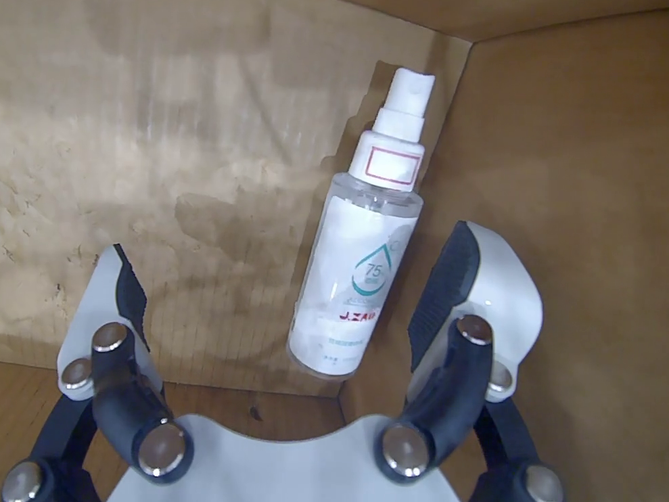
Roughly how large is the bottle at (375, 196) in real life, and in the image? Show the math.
True size ≈ 13.9 cm
Opposite edges: (312, 373), (420, 75)
Size in pixels = √((420 - 312)² + (373 - 75)²) = 317 px
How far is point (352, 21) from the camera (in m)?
0.130
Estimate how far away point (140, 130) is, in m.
0.140
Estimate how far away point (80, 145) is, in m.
0.140
